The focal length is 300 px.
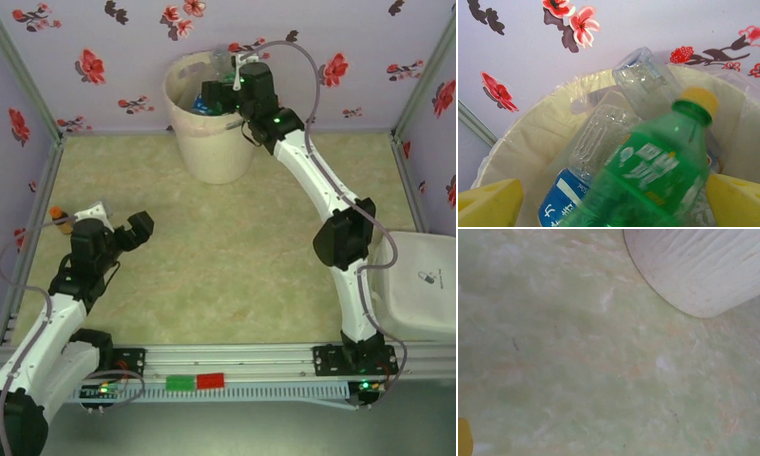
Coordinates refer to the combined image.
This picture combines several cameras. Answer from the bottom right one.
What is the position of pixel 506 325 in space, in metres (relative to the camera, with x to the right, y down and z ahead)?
(-0.091, -0.015, 0.263)

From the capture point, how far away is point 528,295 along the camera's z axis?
0.944 ft

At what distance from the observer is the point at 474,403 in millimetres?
225

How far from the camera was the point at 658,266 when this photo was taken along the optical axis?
0.373 m

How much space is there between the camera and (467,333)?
24.2 centimetres

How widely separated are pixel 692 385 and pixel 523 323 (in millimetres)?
216

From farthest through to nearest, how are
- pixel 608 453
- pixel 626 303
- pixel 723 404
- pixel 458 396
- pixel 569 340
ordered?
pixel 723 404
pixel 626 303
pixel 569 340
pixel 608 453
pixel 458 396

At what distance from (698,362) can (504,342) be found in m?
0.248

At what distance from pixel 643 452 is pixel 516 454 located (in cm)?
12.3

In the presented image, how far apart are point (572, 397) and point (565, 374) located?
0.073 feet

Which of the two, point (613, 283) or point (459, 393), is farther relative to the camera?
point (613, 283)

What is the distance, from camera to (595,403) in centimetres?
28.2

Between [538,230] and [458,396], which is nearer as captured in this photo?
[458,396]

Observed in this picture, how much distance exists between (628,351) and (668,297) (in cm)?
11.0

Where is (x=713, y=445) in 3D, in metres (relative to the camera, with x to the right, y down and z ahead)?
(0.121, 0.119, 0.345)

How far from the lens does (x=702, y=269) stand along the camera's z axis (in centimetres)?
34.0

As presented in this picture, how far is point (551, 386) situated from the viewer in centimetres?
26.4

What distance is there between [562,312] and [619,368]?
83 millimetres

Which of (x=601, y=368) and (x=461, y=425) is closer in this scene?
(x=461, y=425)

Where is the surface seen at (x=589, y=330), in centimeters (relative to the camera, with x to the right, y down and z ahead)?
(-2.1, -1.3, 31.1)

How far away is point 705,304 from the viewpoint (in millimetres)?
386

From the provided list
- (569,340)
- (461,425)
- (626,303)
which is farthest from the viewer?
(626,303)

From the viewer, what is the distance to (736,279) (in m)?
0.329
